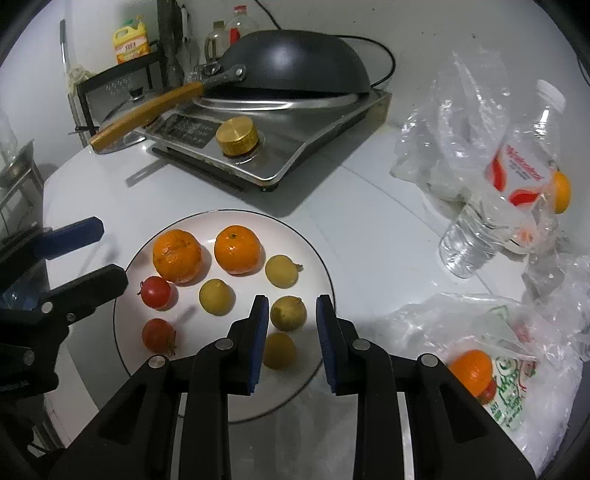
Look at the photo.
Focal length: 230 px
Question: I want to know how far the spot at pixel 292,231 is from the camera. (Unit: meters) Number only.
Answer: 0.193

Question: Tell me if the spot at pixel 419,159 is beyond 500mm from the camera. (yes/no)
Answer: No

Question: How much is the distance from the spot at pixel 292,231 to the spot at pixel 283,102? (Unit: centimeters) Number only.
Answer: 17.9

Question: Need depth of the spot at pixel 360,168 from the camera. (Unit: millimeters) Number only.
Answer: 316

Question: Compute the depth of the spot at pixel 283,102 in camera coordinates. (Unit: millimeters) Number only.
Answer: 252

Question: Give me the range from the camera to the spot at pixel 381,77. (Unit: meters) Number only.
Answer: 0.397

